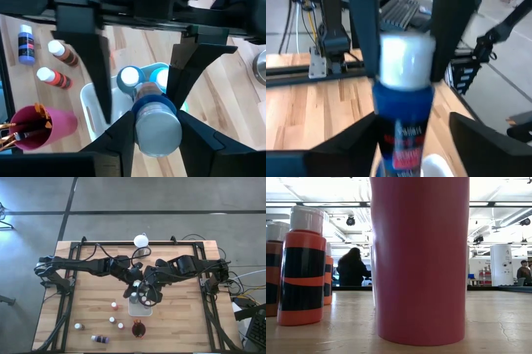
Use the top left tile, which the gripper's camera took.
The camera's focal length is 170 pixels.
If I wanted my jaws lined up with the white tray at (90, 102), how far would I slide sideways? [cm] About 13.0 centimeters to the left, I think.
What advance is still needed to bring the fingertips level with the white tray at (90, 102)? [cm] Approx. 24.6 centimeters.
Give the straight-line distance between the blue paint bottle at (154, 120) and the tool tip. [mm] That's about 22 millimeters.
